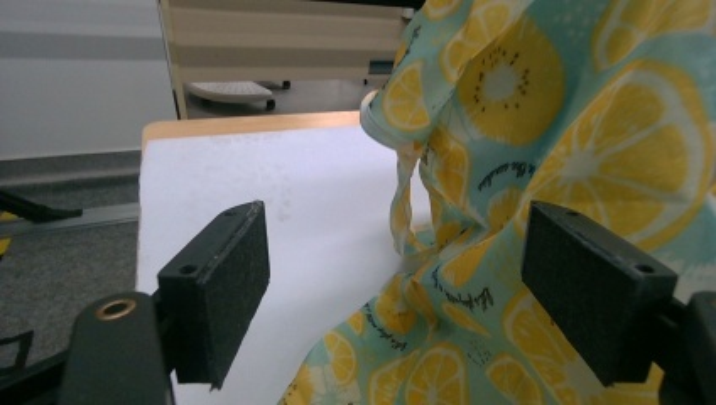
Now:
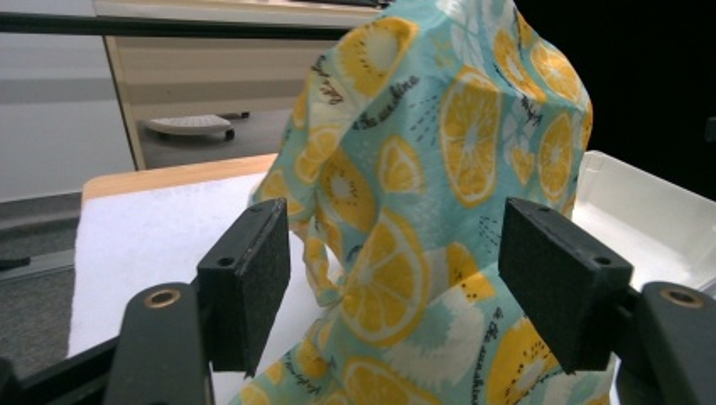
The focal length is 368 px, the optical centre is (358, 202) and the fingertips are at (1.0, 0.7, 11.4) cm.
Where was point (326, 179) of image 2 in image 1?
[478, 76]
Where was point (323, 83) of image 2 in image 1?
out of view
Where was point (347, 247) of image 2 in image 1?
[479, 173]
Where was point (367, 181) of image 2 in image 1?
[564, 59]
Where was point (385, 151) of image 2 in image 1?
[622, 0]
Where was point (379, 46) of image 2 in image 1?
out of view
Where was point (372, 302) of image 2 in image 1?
[584, 206]
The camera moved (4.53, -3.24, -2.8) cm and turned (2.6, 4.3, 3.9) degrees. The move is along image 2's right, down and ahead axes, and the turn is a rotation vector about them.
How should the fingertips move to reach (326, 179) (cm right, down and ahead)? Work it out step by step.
Match in image 1: (478, 76)
Lens distortion: small
Corrected for the turn = (478, 76) rotated by (-2.6, -4.3, -3.9) degrees = (439, 90)
Shift in x = 439 - 326 = 113 px
Pixels from centre = 439 - 358 = 81 px
Depth = (focal length · move right - pixels from centre · move ahead) / shift = (368 · 4.53 - 81 · (-2.8)) / 113 = (1667.04 - (-226.8)) / 113 = 1893.84 / 113 = 16.8 cm
Right of the camera = (x - centre x) · depth / focal length = (326 - 358) · 16.8 / 368 = -1.5 cm
Down from the camera = (y - centre y) · depth / focal length = (179 - 202) · 16.8 / 368 = -1.1 cm
From the fingertips = (right, down, depth) - fingertips = (-1.5, -1.1, 16.8) - (1.0, 0.7, 11.4) = (-2.5, -1.8, 5.4) cm
Would the fingertips close on that exact spot? no
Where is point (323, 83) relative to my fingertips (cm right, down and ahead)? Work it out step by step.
Match in image 1: out of view, so can't triangulate
Estimated depth ≈ 15.2 cm
Right of the camera = (x - centre x) · depth / focal length = (323 - 358) · 15.2 / 368 = -1.4 cm
Down from the camera = (y - centre y) · depth / focal length = (83 - 202) · 15.2 / 368 = -4.9 cm
From the fingertips = (right, down, depth) - fingertips = (-1.4, -4.9, 15.2) - (1.0, 0.7, 11.4) = (-2.4, -5.6, 3.8) cm
Would the fingertips close on that exact spot? no
